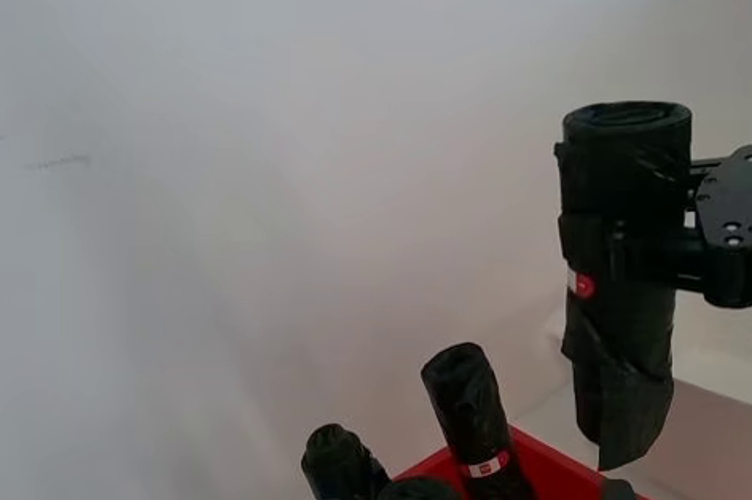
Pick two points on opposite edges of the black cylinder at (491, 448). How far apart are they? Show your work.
Real span: about 4.0 cm
Edges: (457, 462), (512, 441)
Span in the image = sqrt((512 - 457)^2 + (462 - 441)^2) = 59 px
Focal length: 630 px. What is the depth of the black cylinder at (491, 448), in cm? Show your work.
Distance = focal length * real span / span in the image = 630 * 4.0 / 59 = 42.7 cm
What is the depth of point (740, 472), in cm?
38.9
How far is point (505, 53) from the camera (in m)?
0.557
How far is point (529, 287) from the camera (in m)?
0.617
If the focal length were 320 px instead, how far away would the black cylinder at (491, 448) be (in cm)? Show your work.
Distance = focal length * real span / span in the image = 320 * 4.0 / 59 = 21.7 cm
